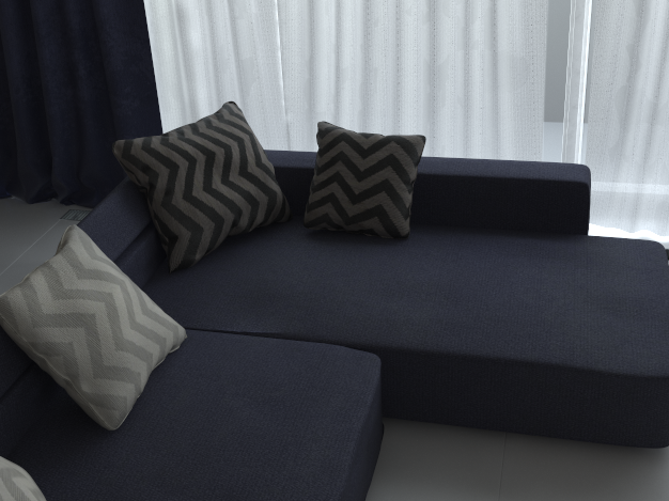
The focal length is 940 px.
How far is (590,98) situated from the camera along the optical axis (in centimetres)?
381

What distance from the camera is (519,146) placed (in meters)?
4.04

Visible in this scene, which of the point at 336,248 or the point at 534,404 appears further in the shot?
the point at 336,248

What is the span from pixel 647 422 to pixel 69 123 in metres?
2.93

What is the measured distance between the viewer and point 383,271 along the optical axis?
3171mm

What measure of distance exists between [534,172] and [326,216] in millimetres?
765

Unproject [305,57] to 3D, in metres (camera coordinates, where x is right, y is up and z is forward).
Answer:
(-0.13, 0.84, 4.07)

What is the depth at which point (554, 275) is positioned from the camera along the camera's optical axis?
3147 mm

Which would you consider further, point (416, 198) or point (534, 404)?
point (416, 198)

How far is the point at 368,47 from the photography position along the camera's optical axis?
155 inches

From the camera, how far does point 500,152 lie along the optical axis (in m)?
4.03

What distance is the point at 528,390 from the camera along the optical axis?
281 centimetres

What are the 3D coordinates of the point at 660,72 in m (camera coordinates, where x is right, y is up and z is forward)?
(1.26, 0.69, 3.69)

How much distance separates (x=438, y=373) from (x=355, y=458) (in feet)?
1.56

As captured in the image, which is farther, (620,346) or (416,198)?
(416,198)

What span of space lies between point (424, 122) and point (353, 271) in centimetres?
115

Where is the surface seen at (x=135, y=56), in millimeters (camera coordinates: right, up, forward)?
(-898, 877, 4178)

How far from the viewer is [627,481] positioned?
108 inches

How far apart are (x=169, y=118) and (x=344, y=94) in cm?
86

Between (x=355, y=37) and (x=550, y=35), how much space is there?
806 mm

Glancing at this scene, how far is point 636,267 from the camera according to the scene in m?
3.20

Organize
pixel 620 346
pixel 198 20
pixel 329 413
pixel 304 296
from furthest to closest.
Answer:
pixel 198 20
pixel 304 296
pixel 620 346
pixel 329 413

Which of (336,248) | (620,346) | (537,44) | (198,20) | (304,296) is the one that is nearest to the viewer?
(620,346)
